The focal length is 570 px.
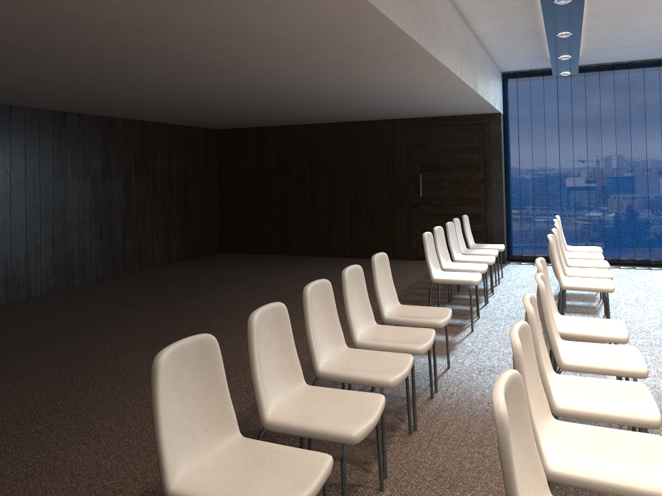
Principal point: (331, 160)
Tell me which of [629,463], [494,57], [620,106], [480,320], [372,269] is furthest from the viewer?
[620,106]

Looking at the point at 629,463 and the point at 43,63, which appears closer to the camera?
the point at 629,463

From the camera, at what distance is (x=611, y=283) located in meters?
5.17

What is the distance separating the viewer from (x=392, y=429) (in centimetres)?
332

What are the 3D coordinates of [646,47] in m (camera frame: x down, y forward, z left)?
(-1.54, 7.73, -4.31)

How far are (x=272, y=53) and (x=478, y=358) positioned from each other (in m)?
2.94

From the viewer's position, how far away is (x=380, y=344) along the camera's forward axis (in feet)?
11.3

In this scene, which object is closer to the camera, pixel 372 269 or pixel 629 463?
pixel 629 463

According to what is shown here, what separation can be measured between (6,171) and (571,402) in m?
6.86

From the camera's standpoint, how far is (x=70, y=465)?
2988mm

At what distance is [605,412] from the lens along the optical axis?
241 centimetres

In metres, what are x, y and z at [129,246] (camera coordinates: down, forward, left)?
(1.36, 8.96, 3.18)

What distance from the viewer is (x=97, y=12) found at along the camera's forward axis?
10.6ft

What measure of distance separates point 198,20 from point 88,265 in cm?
593

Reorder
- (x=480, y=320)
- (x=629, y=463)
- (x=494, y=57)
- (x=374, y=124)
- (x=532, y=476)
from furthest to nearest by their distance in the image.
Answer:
(x=374, y=124) > (x=494, y=57) > (x=480, y=320) > (x=629, y=463) > (x=532, y=476)

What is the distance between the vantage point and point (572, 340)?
16.4 feet

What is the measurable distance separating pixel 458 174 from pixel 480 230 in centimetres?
99

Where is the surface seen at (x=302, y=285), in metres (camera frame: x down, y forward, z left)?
(1.71, 7.77, 0.39)

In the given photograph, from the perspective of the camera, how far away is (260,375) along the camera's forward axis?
8.12 ft

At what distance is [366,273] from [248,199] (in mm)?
3395

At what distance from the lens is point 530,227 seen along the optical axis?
30.4 ft

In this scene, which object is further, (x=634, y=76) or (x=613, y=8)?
(x=634, y=76)

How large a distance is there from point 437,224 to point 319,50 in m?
5.95
